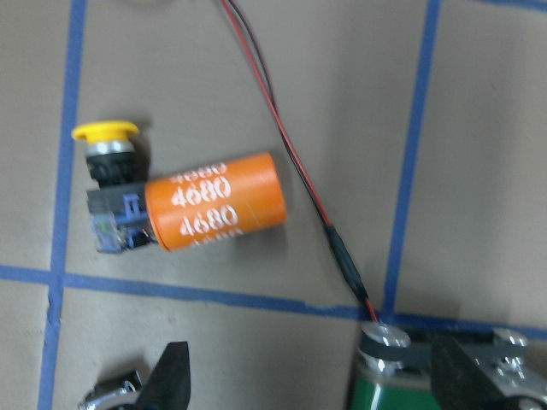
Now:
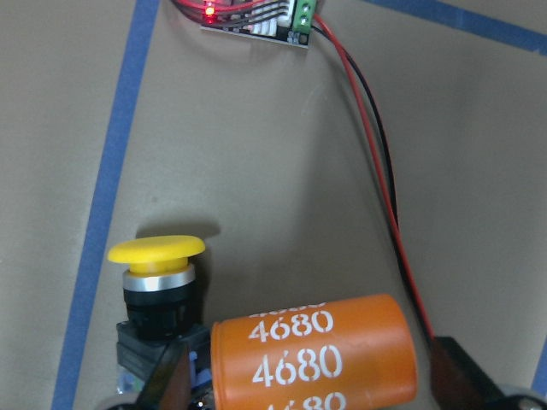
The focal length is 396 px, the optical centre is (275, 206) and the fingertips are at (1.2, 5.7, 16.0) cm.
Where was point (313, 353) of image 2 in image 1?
[214, 191]
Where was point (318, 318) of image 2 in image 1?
[217, 170]
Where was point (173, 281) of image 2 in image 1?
[116, 147]
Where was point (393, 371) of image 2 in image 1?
[268, 197]
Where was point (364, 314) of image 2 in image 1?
[250, 167]
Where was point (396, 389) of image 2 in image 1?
[272, 209]
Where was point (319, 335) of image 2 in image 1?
[218, 181]
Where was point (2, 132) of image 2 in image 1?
out of view
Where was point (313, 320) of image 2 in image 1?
[214, 172]
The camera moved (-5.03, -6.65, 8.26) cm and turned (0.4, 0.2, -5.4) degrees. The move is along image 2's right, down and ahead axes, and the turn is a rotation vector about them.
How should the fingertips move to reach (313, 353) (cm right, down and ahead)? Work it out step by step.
Same point in image 1: (214, 191)
Lens distortion: small
Without the rotation = (214, 191) rotated by (-0.4, -0.2, 5.4) degrees = (214, 188)
Disparity in y = 188 - 353 = -165 px
Pixels from centre = 188 - 206 = -18 px
Depth = (focal length * move down - pixels from centre * move ahead) / disparity = (396 * (-6.65) - (-18) * 8.26) / (-165) = (-2633.4 - (-148.68)) / (-165) = -2484.72 / (-165) = 15.1 cm
Right of the camera = (x - centre x) * depth / focal length = (313 - 275) * 15.1 / 396 = 1.4 cm
Down from the camera = (y - centre y) * depth / focal length = (353 - 206) * 15.1 / 396 = 5.6 cm
From the fingertips = (right, down, depth) - fingertips = (1.4, 5.6, 15.1) - (1.2, 5.7, 16.0) = (0.2, -0.1, -0.9) cm
Between the fingers? yes
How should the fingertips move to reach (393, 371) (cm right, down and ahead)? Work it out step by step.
Same point in image 1: (268, 197)
Lens distortion: small
Without the rotation = (268, 197) rotated by (-0.4, -0.2, 5.4) degrees = (267, 199)
Disparity in y = 199 - 371 = -172 px
Pixels from centre = 199 - 206 = -7 px
Depth = (focal length * move down - pixels from centre * move ahead) / disparity = (396 * (-6.65) - (-7) * 8.26) / (-172) = (-2633.4 - (-57.82)) / (-172) = -2575.58 / (-172) = 15.0 cm
Right of the camera = (x - centre x) * depth / focal length = (393 - 275) * 15.0 / 396 = 4.5 cm
Down from the camera = (y - centre y) * depth / focal length = (371 - 206) * 15.0 / 396 = 6.2 cm
From the fingertips = (right, down, depth) - fingertips = (4.5, 6.2, 15.0) - (1.2, 5.7, 16.0) = (3.3, 0.5, -1.0) cm
Between the fingers? maybe
